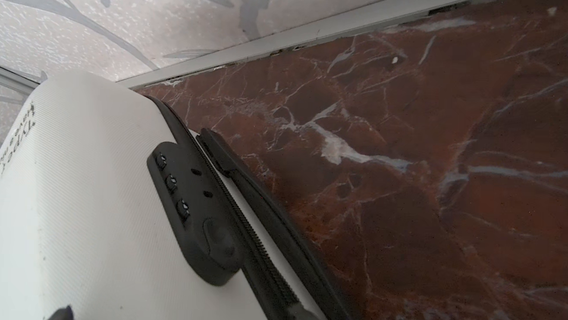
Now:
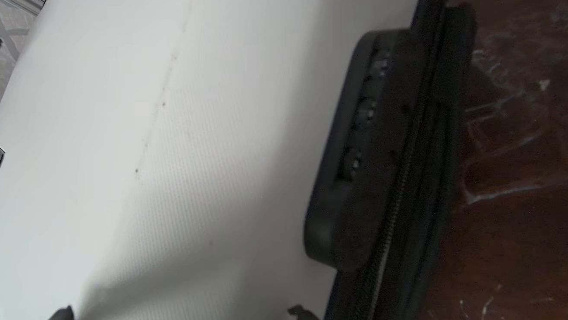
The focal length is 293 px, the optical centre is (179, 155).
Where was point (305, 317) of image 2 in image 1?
on the gripper
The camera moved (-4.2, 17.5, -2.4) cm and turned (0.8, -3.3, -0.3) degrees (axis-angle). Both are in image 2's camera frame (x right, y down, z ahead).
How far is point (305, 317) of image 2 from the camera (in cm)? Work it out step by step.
Same point in image 1: it moves with the camera, so can't triangulate
Estimated depth ≈ 8.7 cm
